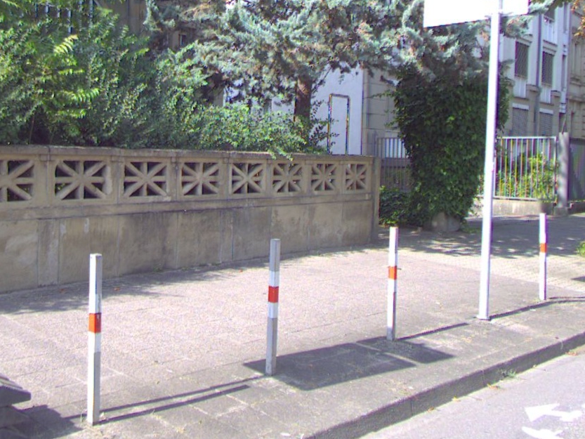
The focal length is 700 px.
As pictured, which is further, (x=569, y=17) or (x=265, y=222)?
(x=569, y=17)

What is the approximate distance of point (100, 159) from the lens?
716cm

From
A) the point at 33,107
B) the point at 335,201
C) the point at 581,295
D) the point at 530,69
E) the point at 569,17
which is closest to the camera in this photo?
the point at 33,107

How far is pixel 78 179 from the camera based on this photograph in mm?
6916

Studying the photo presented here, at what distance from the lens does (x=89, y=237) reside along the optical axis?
7049 millimetres

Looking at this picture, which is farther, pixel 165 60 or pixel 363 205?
pixel 363 205

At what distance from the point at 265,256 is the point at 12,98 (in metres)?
4.40

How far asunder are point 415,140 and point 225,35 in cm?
600

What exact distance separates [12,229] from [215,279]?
235 centimetres

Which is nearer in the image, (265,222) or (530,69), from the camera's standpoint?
(265,222)

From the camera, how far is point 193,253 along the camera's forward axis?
8.43 metres

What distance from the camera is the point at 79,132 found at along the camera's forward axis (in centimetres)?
731

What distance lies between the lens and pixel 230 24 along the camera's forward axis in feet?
30.3

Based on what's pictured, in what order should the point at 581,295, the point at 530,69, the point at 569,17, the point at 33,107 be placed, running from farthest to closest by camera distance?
the point at 569,17 → the point at 530,69 → the point at 581,295 → the point at 33,107

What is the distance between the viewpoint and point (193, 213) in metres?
8.37

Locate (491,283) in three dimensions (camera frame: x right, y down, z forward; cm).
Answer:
(219, 68, 873)

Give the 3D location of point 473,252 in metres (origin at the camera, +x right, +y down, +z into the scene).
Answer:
(2.67, 0.47, 11.62)

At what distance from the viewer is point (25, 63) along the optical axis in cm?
693

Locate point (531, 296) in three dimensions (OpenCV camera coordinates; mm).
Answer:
(2441, 764, 8224)

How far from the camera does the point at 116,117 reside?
7241 mm

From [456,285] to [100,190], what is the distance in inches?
163

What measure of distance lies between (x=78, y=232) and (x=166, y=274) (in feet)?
4.01

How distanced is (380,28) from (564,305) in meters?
4.15
